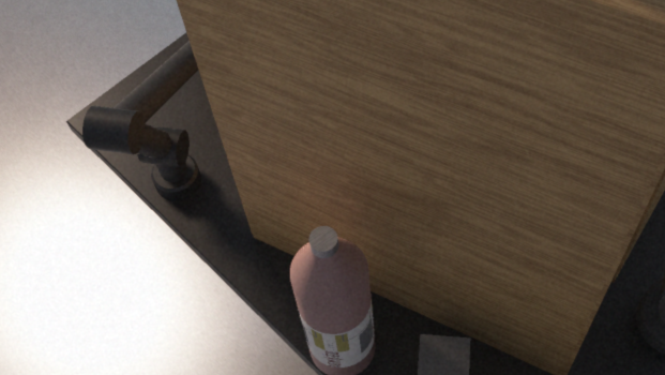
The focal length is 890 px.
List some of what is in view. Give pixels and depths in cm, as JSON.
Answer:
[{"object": "block", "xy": [442, 372], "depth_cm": 106.3}, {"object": "bottle", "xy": [334, 302], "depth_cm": 95.9}]

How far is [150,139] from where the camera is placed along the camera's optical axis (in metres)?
1.145

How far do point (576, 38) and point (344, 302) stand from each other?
0.433 metres

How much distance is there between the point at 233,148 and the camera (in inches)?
42.00

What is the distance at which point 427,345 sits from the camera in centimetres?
108.2

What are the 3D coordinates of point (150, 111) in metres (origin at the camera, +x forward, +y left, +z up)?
(1.133, 0.232, 0.096)

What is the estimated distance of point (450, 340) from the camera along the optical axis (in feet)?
3.555

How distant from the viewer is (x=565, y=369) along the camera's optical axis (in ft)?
3.668

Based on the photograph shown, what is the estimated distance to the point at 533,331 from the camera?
3.498ft

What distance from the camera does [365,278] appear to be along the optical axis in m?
0.974

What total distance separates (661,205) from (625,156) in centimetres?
59.4

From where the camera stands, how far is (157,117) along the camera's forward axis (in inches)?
55.23

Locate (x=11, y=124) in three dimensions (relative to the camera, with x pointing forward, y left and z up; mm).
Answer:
(2294, 829, 161)

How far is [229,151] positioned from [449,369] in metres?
0.374
